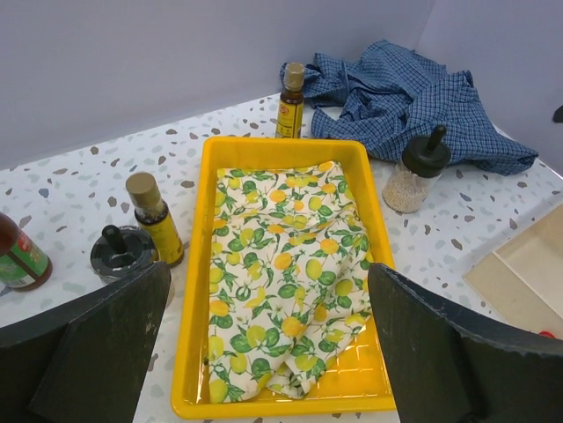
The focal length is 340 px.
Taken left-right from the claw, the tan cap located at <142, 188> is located 13 cm to the left.
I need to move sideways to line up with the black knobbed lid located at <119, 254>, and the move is 16 cm to the left.
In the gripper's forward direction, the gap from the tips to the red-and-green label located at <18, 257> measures 14 cm.
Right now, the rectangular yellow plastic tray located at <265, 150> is 40 cm from the gripper tips.
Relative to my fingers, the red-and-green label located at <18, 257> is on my left.
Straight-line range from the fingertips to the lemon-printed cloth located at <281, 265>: 27 cm.
